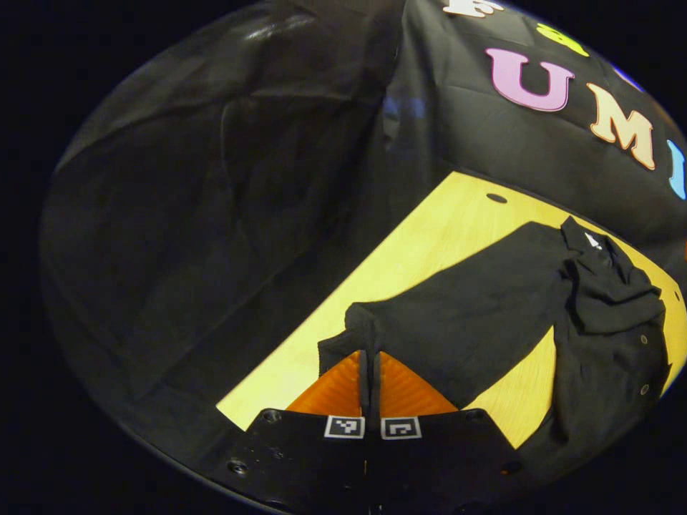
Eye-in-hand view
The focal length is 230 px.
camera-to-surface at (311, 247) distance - 53.6 cm.
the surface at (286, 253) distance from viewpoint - 45.9 cm.
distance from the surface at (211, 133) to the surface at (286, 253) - 30.5 cm.
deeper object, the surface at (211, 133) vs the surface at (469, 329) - The surface at (211, 133).
